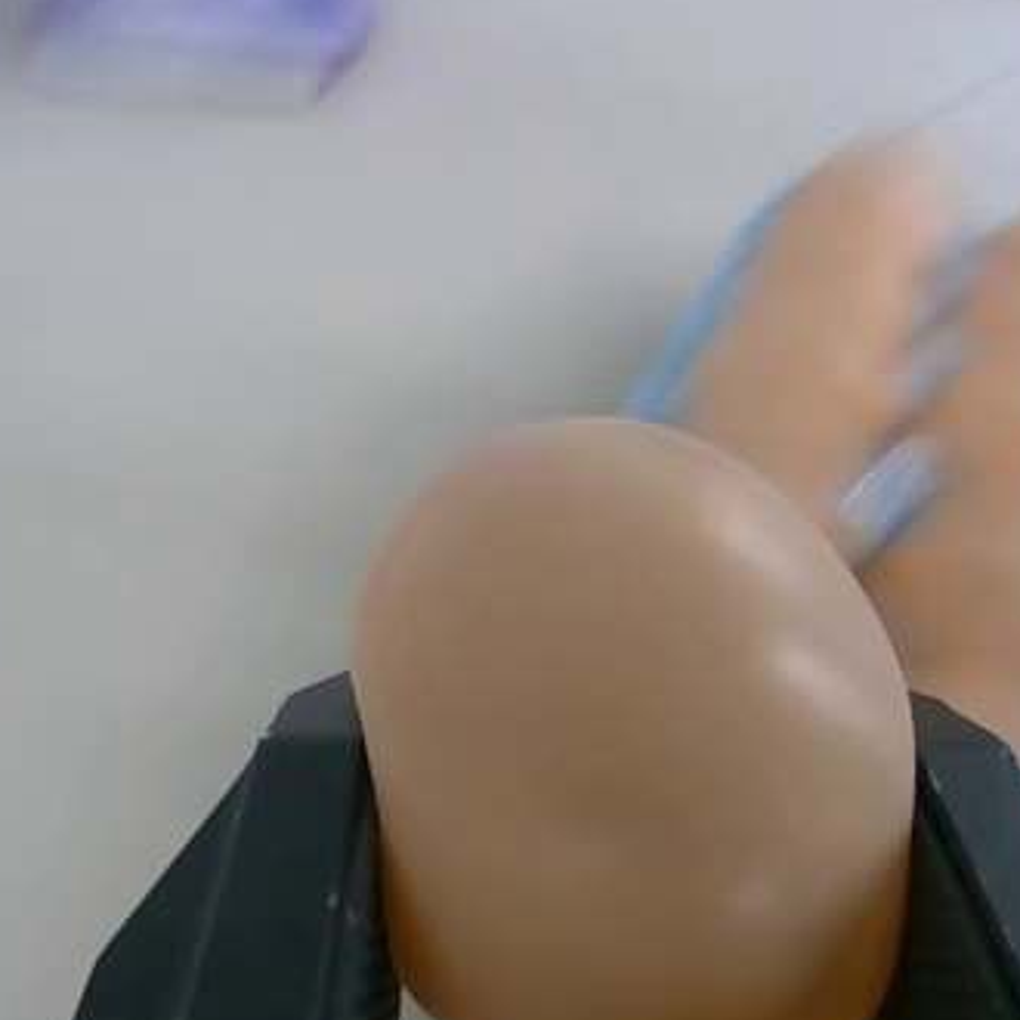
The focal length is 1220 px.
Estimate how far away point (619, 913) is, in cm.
7.0
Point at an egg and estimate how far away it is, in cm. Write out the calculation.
Position in the image: (629, 684)
Opposite edges: (382, 815), (911, 740)
Size in pixels = sqrt((911 - 382)^2 + (815 - 740)^2) = 534 px
Real size: about 3.3 cm
Distance = focal length * real size / size in pixels = 1220 * 3.3 / 534 = 7.5 cm
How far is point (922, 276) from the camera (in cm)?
24.1
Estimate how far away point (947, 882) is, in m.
0.070
